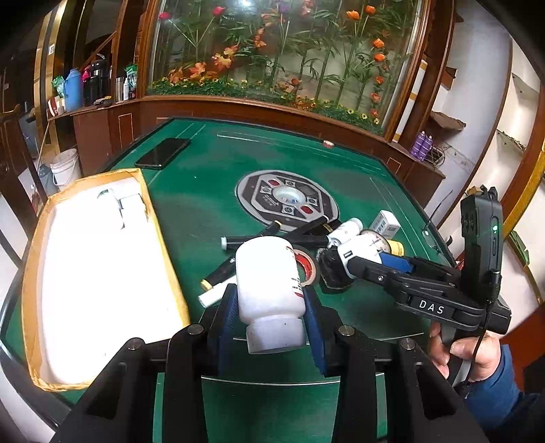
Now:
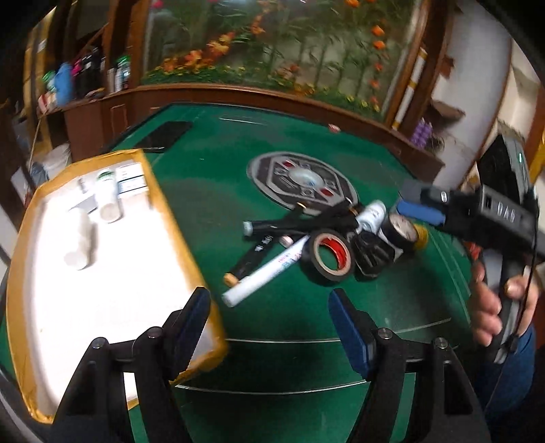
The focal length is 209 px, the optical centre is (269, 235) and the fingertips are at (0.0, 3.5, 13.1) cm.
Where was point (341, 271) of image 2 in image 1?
[305, 283]
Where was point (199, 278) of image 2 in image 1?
[178, 284]
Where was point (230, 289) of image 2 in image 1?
[205, 293]
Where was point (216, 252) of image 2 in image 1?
[197, 262]
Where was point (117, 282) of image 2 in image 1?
[113, 284]
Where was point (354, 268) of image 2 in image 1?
[318, 281]
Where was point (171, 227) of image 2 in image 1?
[159, 240]
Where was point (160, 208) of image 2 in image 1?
[152, 223]
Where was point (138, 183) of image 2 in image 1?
[134, 201]
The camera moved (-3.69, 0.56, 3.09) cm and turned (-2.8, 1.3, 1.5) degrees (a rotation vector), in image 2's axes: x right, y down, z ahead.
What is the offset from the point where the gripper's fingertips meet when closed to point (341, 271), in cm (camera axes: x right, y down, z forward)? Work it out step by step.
Same point in image 1: (305, 283)
Lens distortion: too large to triangulate
Depth ≈ 20.0 cm
Right of the camera ≈ 7.3 cm
Down from the camera ≈ 3.7 cm
Offset = (right, down, depth) − fingertips = (7.3, 3.7, 20.0) − (0.0, 3.5, 13.1) = (7.3, 0.2, 6.9) cm
Is that point where the fingertips would close? no
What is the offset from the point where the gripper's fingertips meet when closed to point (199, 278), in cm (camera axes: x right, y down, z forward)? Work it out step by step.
Same point in image 1: (178, 284)
Lens distortion: too large to triangulate
Depth ≈ 13.1 cm
Right of the camera ≈ -4.6 cm
Down from the camera ≈ 2.8 cm
Offset = (right, down, depth) − fingertips = (-4.6, 2.8, 13.1) − (0.0, 3.5, 13.1) = (-4.6, -0.7, 0.0) cm
Is that point where the fingertips would close? maybe
